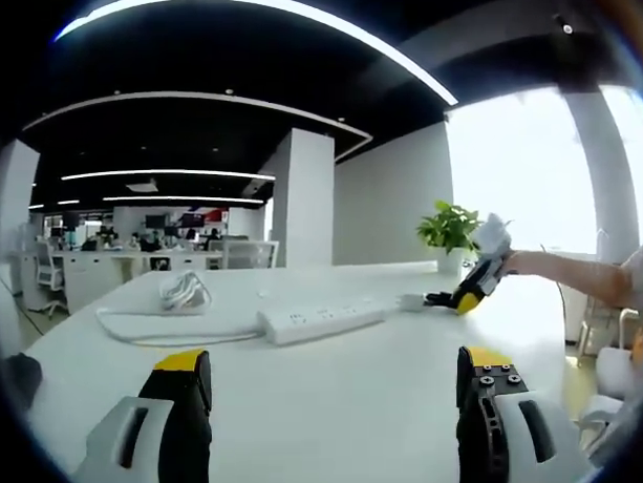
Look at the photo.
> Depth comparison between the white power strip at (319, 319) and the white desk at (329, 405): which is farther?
The white power strip is more distant.
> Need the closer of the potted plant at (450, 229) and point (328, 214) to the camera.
The potted plant at (450, 229), I think.
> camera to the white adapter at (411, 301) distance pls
Looks like 15.7 inches.
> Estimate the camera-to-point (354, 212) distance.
138.4 inches, roughly.
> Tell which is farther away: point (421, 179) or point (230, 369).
Looks like point (421, 179).
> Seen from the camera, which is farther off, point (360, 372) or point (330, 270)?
Point (330, 270) is the farther one.
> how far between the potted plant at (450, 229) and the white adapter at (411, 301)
Straight line: 26.6 inches.
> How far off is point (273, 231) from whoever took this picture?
Around 131.4 inches.
